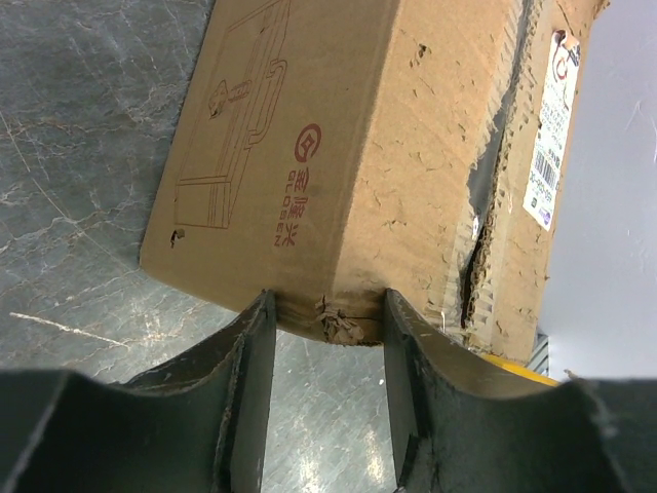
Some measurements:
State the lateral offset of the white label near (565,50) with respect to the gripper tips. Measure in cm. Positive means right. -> 14.2
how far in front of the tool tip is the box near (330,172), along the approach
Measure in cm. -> 2.6
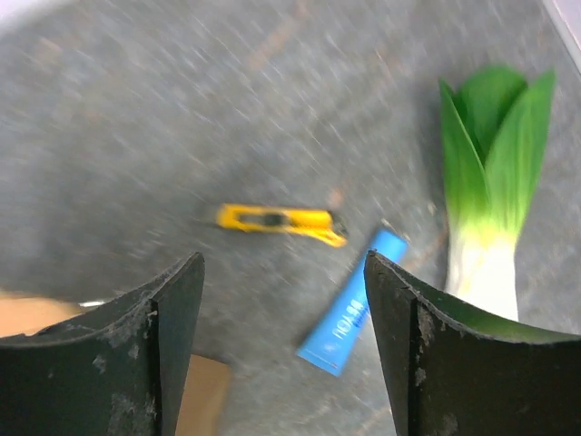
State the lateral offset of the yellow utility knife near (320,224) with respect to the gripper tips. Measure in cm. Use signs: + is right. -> 3.5
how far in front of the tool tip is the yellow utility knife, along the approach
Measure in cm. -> 13.7
